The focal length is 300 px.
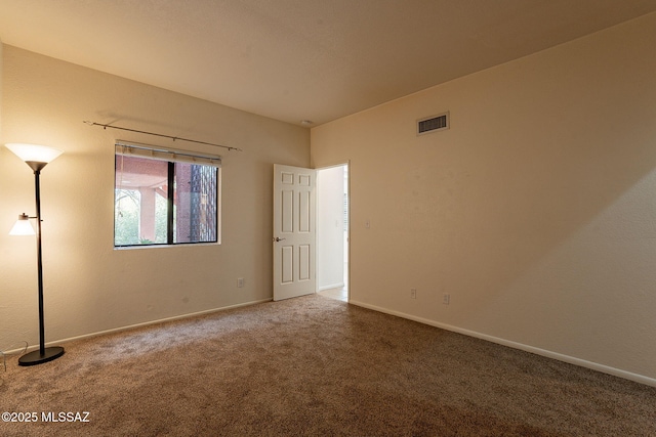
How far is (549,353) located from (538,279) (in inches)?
25.7

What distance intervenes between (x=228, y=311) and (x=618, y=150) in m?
4.40

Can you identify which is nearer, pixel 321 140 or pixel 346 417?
pixel 346 417

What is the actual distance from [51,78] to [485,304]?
4.94m

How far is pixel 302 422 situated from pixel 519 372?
71.7 inches

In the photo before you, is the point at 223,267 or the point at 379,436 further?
the point at 223,267

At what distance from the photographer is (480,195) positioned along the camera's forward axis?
3.13m

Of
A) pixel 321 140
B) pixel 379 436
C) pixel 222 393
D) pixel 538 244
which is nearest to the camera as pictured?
pixel 379 436

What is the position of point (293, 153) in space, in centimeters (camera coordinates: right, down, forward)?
(-57, -108, 488)

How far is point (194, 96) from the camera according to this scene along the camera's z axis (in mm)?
3807

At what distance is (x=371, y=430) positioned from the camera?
5.65 feet

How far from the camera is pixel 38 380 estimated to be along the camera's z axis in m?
2.25

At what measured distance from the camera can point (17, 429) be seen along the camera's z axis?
172 cm

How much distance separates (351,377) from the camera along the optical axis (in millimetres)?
2301

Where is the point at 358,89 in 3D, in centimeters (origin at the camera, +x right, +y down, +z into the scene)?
(37, -156, 357)

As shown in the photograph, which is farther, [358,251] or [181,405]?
[358,251]

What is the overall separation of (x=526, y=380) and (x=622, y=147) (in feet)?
6.56

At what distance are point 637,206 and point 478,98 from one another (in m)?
1.66

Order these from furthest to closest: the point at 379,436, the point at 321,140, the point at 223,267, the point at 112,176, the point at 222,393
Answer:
the point at 321,140
the point at 223,267
the point at 112,176
the point at 222,393
the point at 379,436

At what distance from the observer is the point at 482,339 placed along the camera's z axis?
3.07m

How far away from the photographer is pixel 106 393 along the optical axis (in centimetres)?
208

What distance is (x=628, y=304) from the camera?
2.33 metres

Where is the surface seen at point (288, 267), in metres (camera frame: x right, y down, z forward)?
(-0.62, 0.77, 4.64)
